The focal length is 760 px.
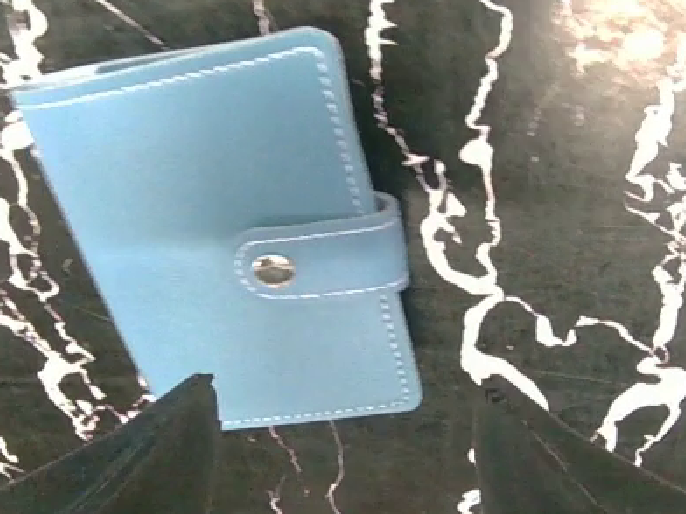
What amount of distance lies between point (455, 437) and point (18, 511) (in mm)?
174

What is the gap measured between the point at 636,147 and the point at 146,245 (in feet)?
0.393

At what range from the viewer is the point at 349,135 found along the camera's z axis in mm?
167

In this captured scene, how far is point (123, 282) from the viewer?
0.194 metres

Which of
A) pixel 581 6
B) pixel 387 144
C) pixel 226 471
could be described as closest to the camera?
pixel 581 6

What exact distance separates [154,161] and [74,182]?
0.071 feet

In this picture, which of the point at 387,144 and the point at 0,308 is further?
the point at 0,308

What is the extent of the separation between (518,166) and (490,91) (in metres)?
0.020

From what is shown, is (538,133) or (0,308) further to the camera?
(0,308)

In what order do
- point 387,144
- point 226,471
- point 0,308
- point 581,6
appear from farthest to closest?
point 226,471
point 0,308
point 387,144
point 581,6

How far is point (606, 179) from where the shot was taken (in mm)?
184

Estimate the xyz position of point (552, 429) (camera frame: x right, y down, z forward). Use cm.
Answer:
(3.1, 2.6, 11.2)

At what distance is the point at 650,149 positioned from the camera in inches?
7.02

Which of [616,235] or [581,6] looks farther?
[616,235]

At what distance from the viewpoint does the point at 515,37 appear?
0.553ft

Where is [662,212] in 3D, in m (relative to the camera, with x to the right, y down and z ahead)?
(0.079, -0.011, 0.186)

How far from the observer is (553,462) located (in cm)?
9.6

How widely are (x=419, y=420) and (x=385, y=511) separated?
0.046m

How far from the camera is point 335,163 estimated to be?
0.560ft

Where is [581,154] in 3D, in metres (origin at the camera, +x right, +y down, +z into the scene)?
(0.057, -0.024, 0.181)

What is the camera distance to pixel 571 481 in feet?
0.294

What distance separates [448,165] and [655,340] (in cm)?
7.8

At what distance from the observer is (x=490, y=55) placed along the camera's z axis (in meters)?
0.171
